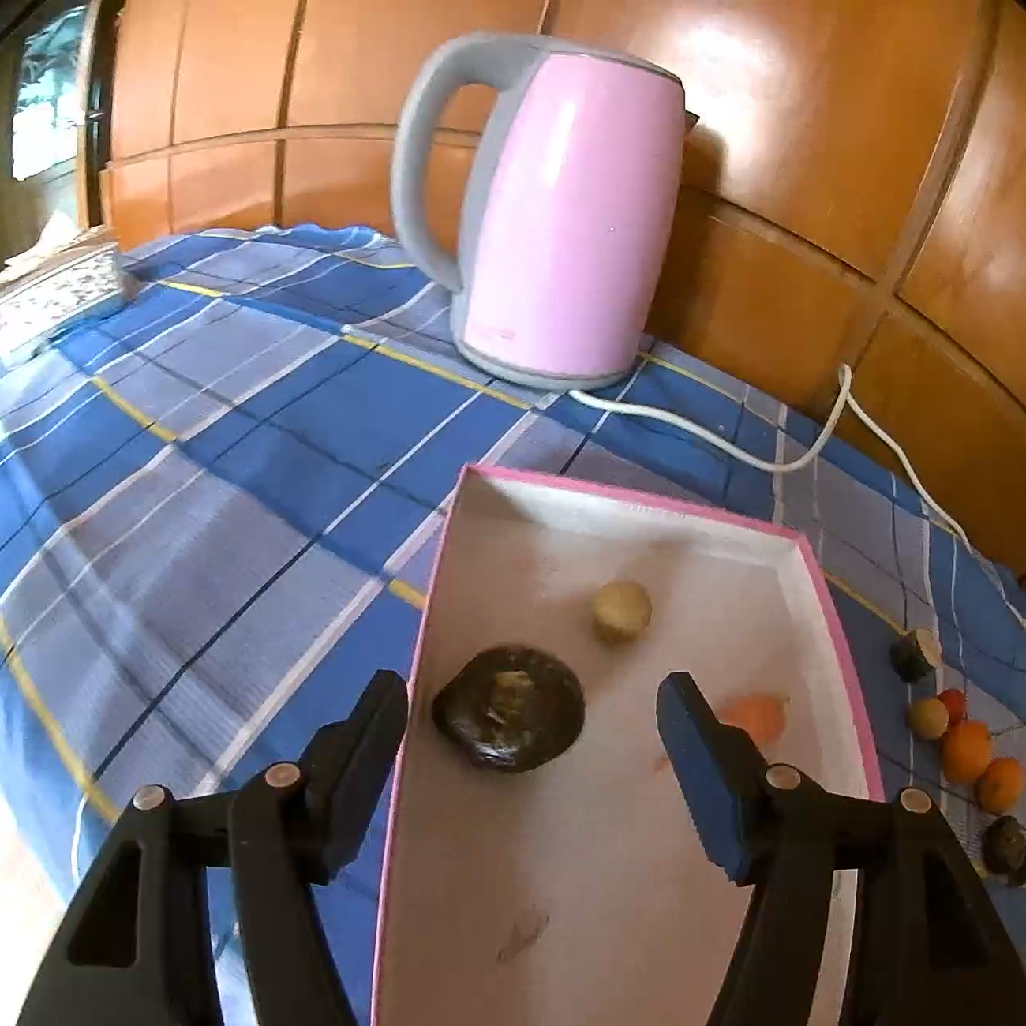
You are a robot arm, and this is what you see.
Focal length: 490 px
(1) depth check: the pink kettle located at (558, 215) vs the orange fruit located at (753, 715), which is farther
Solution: The pink kettle sits farther back.
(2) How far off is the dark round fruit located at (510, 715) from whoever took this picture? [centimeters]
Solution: Depth: 14.8 cm.
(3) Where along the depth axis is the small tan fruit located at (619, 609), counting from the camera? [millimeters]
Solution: That's 195 mm.
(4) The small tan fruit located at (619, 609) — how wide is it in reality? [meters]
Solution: I'd say 0.025 m.
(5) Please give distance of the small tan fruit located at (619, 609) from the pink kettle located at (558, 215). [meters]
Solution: ~0.231 m
